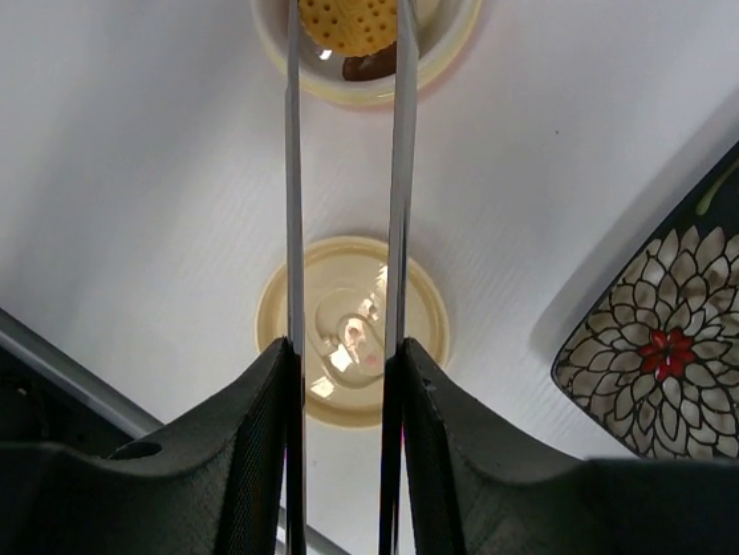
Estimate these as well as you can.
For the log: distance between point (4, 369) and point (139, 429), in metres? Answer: 0.108 m
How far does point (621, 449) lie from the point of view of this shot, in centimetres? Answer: 30.7 cm
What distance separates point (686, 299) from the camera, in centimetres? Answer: 28.0 cm
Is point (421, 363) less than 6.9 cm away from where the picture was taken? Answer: no
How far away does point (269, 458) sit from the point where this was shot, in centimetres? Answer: 9.4 cm
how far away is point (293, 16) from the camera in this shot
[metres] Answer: 0.248 m
